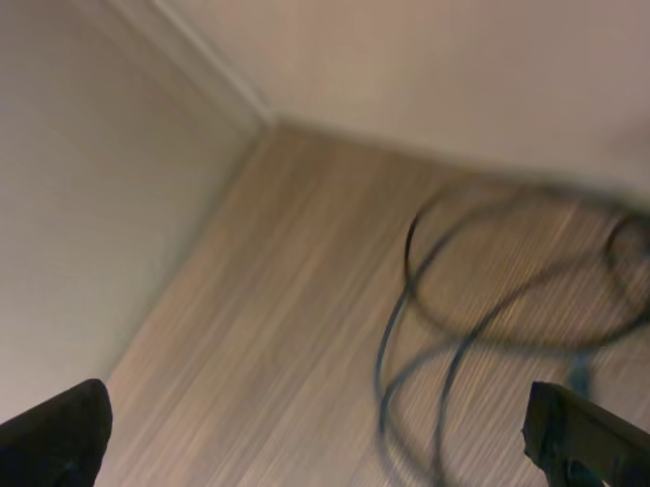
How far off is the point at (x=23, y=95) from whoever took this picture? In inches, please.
I'd estimate 15.9 in.

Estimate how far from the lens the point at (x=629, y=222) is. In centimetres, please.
Close to 30.0 cm.

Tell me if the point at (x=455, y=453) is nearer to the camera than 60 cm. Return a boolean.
True

